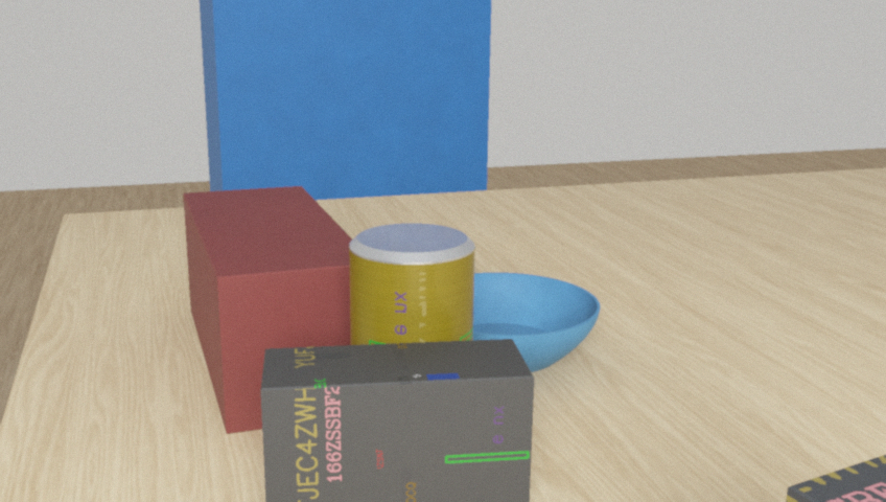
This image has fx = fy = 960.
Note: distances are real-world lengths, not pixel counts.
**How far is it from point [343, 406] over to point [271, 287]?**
Approx. 12.5 cm

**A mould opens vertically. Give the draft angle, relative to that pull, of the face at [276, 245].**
Approx. 90 deg

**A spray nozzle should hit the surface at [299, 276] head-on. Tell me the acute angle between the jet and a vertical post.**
Approx. 88 deg

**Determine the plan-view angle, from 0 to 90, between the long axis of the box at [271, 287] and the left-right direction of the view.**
Approx. 71 deg

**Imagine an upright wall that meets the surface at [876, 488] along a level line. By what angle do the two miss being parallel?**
Approx. 90 deg

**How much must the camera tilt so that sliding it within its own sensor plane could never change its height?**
Approx. 74 deg

